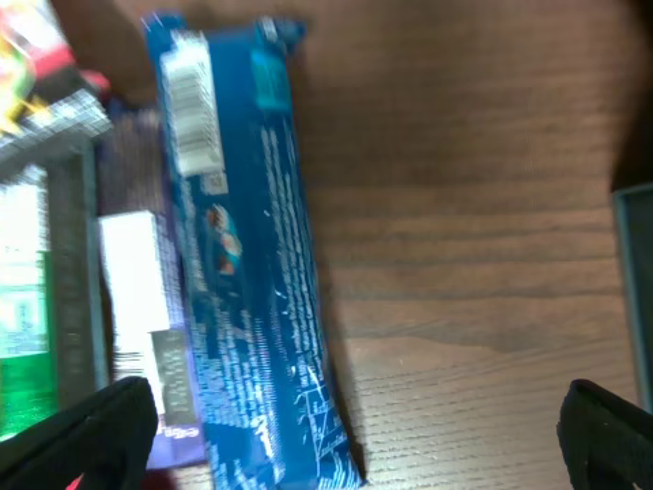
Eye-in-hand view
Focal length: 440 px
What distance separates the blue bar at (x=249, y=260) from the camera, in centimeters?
13.6 centimeters.
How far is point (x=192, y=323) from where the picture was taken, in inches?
5.7 inches.
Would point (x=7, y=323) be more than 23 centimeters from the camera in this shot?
No.
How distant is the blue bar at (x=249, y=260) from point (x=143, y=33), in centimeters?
10.8 centimeters.
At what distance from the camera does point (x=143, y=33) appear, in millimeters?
177 millimeters.
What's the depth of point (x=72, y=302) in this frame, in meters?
0.147 meters.
